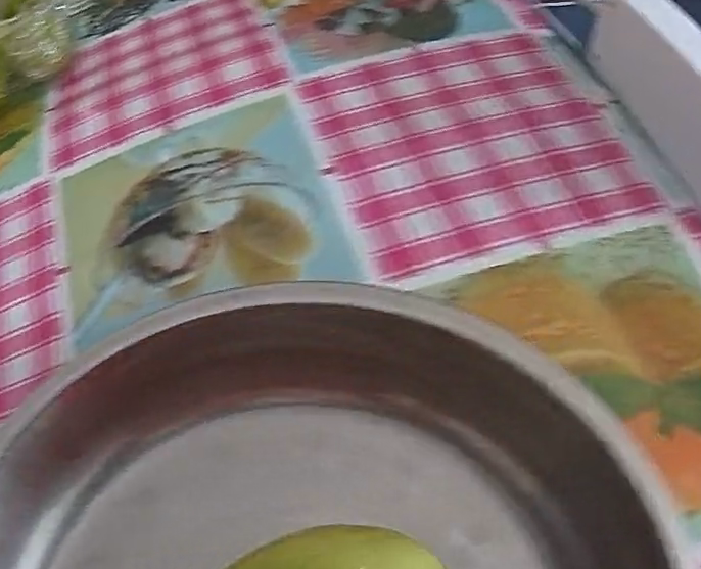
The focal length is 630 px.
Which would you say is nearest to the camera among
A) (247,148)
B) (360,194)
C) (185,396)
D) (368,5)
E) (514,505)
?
(514,505)

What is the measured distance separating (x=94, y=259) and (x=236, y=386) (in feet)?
0.326

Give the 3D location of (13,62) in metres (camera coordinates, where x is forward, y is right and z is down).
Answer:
(0.306, -0.183, -0.137)

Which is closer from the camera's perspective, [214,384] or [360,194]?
[214,384]

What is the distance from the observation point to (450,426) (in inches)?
7.34

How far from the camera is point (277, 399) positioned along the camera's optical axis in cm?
19.9

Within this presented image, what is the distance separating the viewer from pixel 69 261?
0.253 m

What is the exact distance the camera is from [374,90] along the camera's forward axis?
28.4cm

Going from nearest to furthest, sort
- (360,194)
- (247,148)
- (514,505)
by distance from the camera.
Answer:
(514,505), (360,194), (247,148)

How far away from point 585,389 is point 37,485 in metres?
0.171

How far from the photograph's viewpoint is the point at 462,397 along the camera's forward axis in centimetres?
18.2

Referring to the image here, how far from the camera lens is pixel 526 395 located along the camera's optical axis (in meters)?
0.168

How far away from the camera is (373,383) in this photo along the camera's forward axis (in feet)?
0.635

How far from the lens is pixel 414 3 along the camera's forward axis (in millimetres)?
321

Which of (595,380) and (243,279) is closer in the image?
(595,380)

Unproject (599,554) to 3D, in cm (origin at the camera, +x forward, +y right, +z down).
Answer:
(15.4, 7.2, 7.1)

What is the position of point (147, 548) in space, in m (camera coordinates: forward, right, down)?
(0.181, -0.065, 0.083)

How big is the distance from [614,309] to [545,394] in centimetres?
6.7

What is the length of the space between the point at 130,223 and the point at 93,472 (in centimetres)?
11.3

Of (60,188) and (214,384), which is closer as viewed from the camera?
(214,384)

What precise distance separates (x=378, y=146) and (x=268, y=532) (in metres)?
0.164

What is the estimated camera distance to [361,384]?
19.4cm

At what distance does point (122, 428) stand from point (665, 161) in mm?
244
